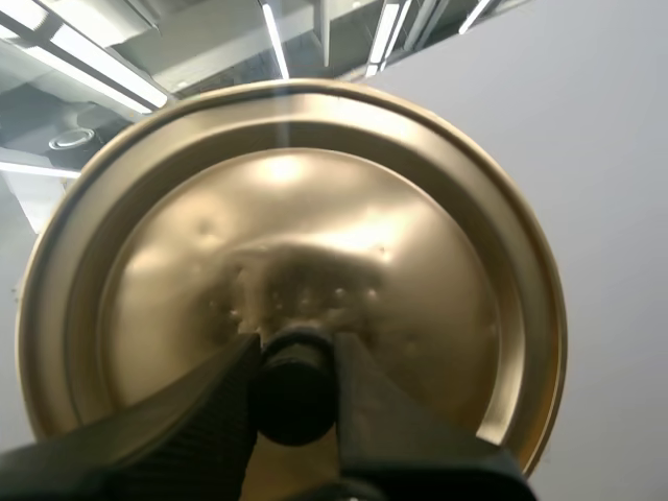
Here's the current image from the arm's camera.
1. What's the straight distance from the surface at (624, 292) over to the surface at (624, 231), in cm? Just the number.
5.0
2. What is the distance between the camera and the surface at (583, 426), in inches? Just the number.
13.6
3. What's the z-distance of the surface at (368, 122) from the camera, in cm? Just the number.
11.9
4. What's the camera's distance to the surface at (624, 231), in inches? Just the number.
12.7
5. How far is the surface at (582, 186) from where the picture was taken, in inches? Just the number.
12.9
